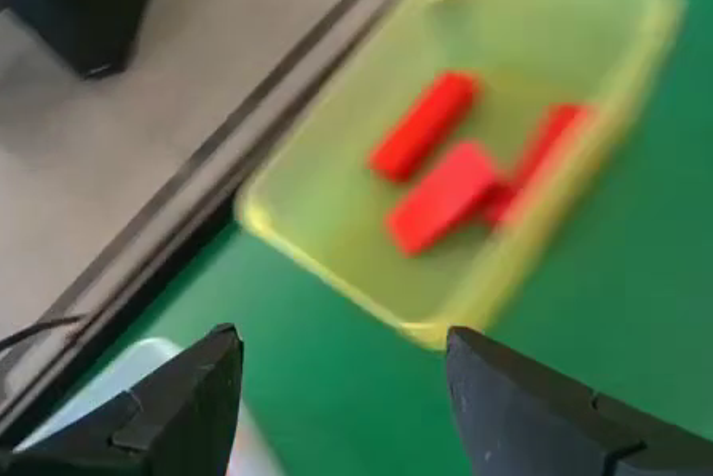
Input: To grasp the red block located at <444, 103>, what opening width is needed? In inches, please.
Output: 1.0 inches
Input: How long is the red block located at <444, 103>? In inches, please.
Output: 3.0 inches
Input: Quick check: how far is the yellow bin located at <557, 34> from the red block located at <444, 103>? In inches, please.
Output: 2.6 inches
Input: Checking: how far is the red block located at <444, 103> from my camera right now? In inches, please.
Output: 11.7 inches
